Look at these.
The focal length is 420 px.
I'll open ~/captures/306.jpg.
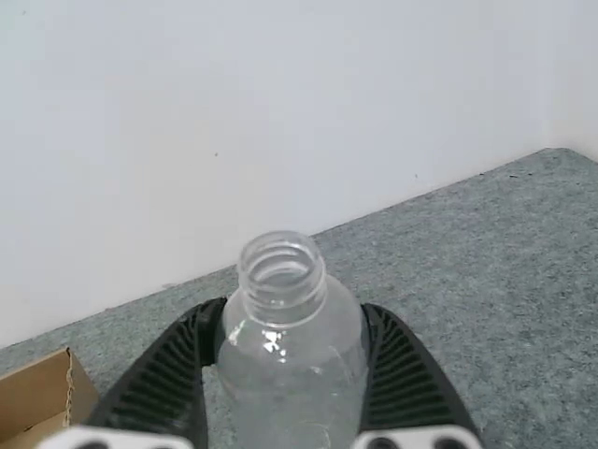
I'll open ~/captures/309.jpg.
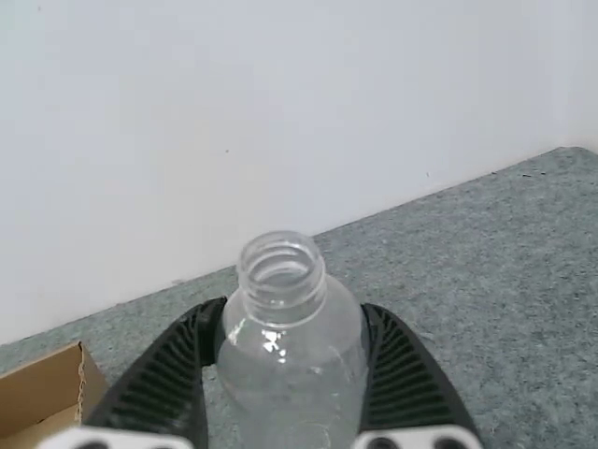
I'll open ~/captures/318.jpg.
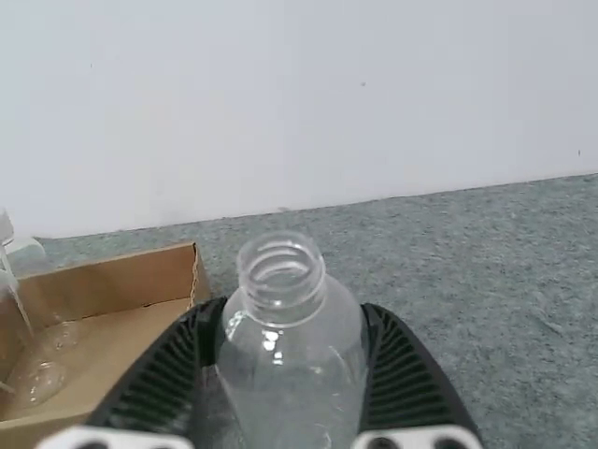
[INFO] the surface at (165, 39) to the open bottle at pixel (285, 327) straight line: 37.9cm
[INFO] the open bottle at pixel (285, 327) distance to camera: 10.9cm
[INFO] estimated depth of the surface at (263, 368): 11.0cm
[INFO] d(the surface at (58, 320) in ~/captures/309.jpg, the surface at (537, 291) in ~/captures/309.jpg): 48.6cm
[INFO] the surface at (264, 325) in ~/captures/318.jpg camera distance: 10.9cm
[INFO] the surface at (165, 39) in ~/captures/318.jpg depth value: 40.2cm
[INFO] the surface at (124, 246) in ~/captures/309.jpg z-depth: 46.3cm
